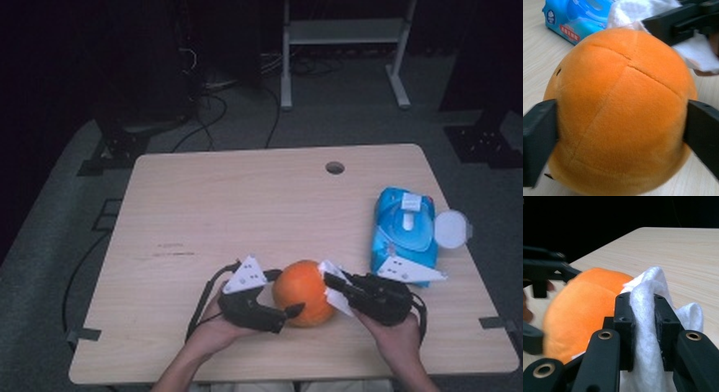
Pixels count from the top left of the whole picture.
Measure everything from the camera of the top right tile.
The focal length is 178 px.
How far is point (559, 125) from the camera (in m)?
0.086
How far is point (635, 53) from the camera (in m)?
0.083
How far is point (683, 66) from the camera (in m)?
0.093
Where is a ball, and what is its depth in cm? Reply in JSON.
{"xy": [619, 110], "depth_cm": 7.8}
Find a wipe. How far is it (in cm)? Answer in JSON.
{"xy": [693, 49], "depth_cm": 14.2}
